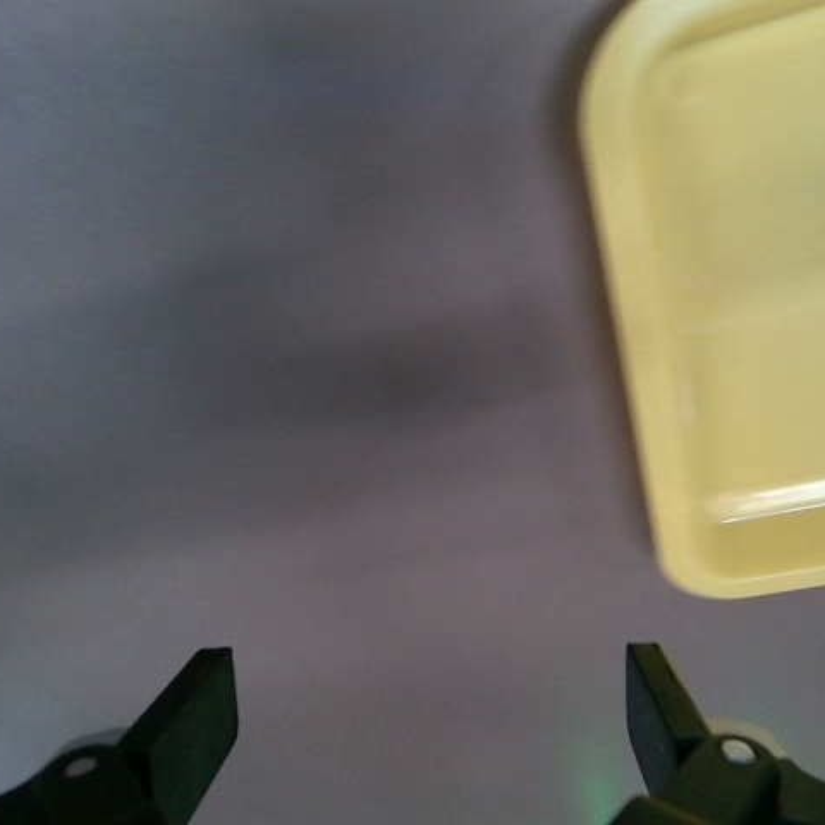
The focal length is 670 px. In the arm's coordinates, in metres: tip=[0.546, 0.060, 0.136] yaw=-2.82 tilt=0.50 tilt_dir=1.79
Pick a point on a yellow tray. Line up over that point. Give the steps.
Yellow tray: at (805, 164)
Going straight down, the gripper lands at: (463, 364)
Offset right in the image ~ 0.120 m
Offset up in the image ~ 0.081 m
Image right, in the arm's axes = (cos(yaw), sin(yaw)) = (cos(-2.82), sin(-2.82)) = (-0.949, -0.316)
Image up, in the arm's axes = (-sin(yaw), cos(yaw)) = (0.316, -0.949)
Move = offset right * image right + offset up * image up = 0.120 * (-0.949, -0.316) + 0.081 * (0.316, -0.949) = (-0.088, -0.115) m
Target = tip + move = (0.546, 0.060) + (-0.088, -0.115) = (0.458, -0.055) m
Distance to move = sqrt((-0.088)**2 + (-0.115)**2) = 0.145 m
Lined up before the move (within 0.02 m)? 0.145 >= 0.02, so no
